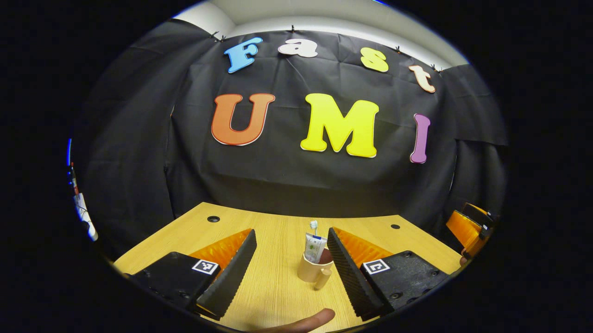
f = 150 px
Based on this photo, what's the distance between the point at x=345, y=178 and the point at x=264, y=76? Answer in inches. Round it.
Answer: ~26 inches
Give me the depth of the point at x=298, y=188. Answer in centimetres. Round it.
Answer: ~60 centimetres
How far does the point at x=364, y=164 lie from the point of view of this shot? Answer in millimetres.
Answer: ~585 millimetres
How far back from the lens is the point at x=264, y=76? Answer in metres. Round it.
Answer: ~0.57 metres
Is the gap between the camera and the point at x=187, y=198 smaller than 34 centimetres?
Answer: No
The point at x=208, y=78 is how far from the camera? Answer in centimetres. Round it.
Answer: ~53 centimetres
